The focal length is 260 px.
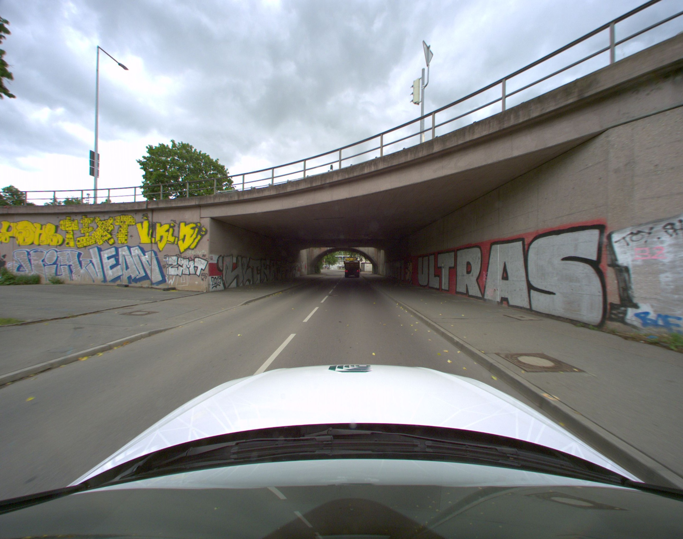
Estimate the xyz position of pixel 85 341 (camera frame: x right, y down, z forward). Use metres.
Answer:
(-5.44, 1.51, 5.33)

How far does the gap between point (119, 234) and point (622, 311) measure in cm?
2368

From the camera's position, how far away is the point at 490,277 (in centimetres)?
1019

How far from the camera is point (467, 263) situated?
12.3m

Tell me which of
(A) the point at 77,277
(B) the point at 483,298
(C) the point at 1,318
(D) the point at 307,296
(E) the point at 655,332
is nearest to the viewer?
(E) the point at 655,332

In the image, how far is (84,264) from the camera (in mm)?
16966

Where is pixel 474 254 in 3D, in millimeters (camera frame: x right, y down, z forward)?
(5804, -619, 11562)

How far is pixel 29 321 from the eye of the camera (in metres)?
6.67

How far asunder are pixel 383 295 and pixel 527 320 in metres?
8.82

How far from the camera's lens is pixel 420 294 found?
47.1 ft

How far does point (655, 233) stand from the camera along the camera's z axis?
5.09 m

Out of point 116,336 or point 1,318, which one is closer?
point 116,336

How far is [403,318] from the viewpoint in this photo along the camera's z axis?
8.03 metres

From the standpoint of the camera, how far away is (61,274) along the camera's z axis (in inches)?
675

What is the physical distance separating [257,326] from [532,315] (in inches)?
317

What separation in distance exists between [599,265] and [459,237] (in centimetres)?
764

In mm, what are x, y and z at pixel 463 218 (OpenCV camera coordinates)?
(5877, -2448, 12774)

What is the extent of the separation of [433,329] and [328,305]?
5.52 metres

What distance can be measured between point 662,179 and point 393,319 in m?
6.50

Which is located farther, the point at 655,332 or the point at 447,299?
the point at 447,299

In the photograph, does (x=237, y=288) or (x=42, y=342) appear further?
(x=237, y=288)

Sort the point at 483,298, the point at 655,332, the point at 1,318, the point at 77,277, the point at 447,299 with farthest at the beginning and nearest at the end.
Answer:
1. the point at 77,277
2. the point at 447,299
3. the point at 483,298
4. the point at 1,318
5. the point at 655,332

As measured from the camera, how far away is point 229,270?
17.6 m
